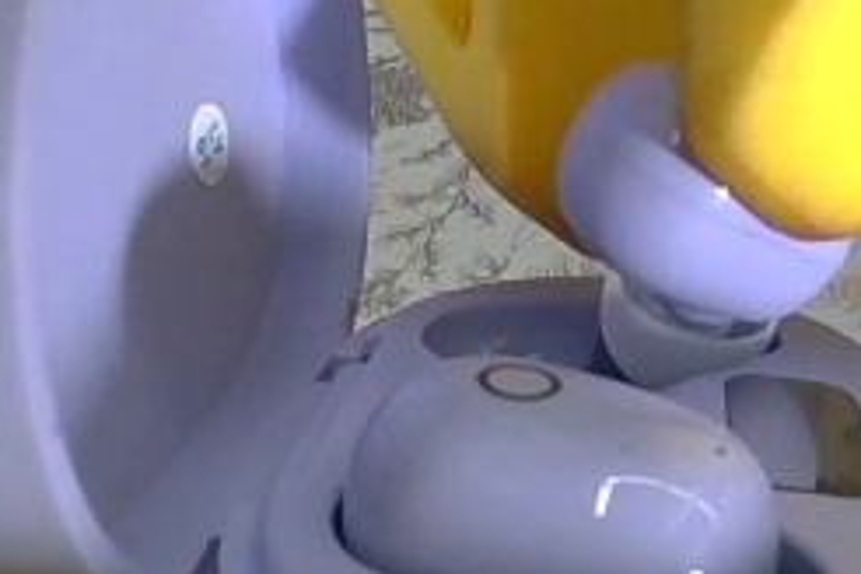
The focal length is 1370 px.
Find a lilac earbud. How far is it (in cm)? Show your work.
Pixel: (516, 484)
Opposite edges: (365, 431), (775, 572)
Span in pixels = √((775 − 365)² + (572 − 431)²) = 434 px
Actual span ≈ 2.0 cm
Distance = focal length × actual span / span in pixels = 1370 × 2.0 / 434 = 6.3 cm
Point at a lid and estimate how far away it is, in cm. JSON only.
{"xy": [208, 68], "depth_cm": 8.1}
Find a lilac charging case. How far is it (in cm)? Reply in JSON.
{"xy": [106, 169], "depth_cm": 6.8}
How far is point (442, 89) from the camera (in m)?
0.09
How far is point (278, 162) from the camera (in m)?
0.09
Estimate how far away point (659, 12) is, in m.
0.10
